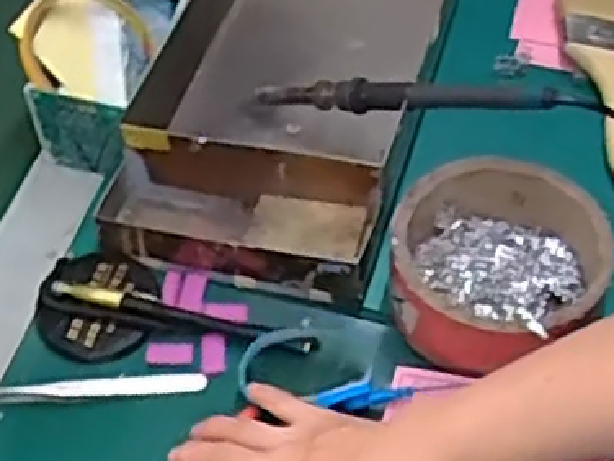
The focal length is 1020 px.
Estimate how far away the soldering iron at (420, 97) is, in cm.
62.7
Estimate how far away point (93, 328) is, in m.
0.58
